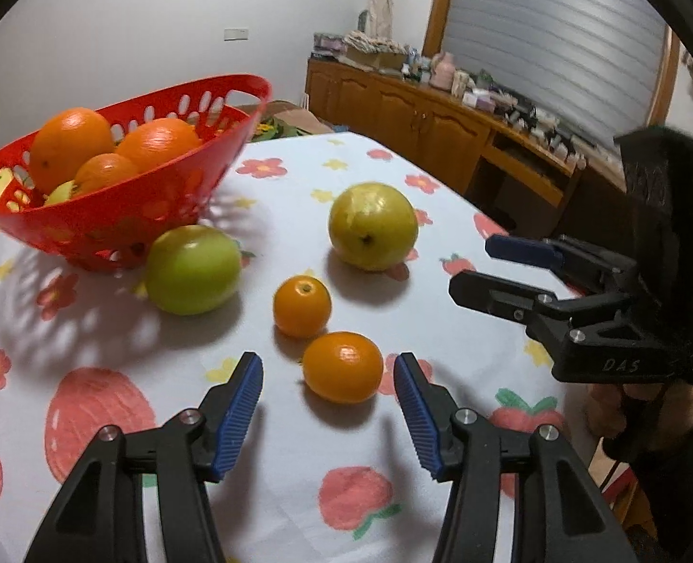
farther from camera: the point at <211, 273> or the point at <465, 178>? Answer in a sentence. I'd go with the point at <465, 178>.
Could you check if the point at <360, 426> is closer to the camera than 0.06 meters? no
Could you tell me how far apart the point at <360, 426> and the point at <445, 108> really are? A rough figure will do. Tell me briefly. approx 1.46 meters
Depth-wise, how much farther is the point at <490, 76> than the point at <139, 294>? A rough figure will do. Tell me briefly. Around 1.02 meters deeper.
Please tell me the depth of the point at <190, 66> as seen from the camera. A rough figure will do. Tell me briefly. About 1.32 meters from the camera.
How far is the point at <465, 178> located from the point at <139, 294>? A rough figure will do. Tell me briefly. About 1.40 meters apart.
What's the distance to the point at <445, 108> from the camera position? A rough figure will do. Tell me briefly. Estimated at 1.18 meters.
